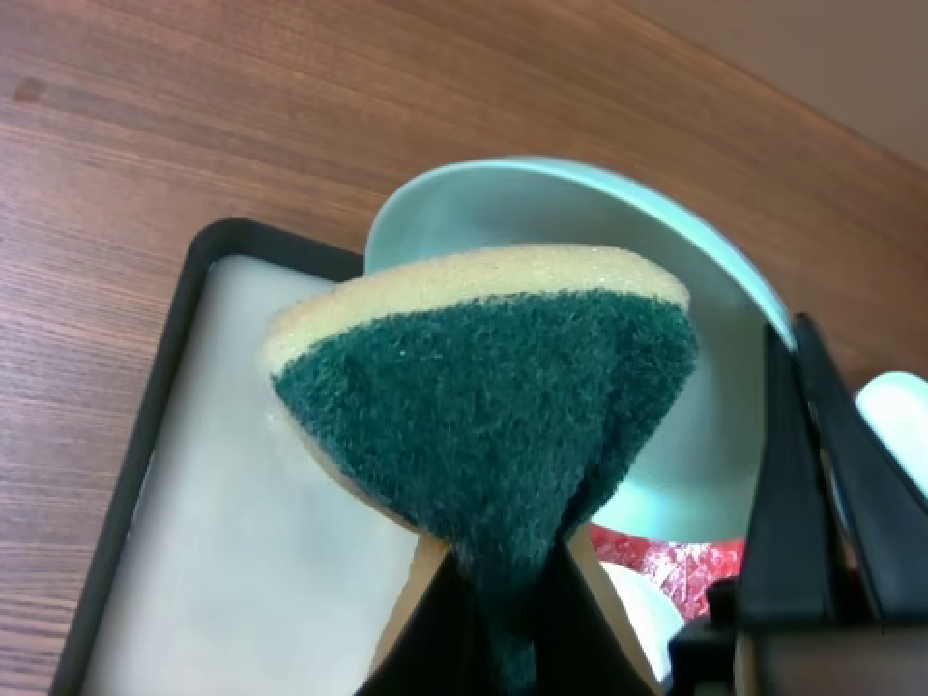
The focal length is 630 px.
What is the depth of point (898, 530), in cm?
12.9
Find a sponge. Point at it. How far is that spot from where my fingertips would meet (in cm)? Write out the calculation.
Where the fingertips would meet: pixel (504, 572), depth: about 9.5 cm
Sponge: pixel (478, 376), depth: about 7.6 cm
Forward = object depth - fingertip depth = 7.6 - 9.5 = -1.9 cm
Right of the fingertips: about -0.3 cm
Down from the fingertips: about -3.1 cm
Straight-line distance = sqrt(forward^2 + right^2 + down^2) = sqrt((-1.9)^2 + (-0.3)^2 + (-3.1)^2) = 3.6 cm
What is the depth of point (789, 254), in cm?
55.8
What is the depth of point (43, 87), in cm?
33.4
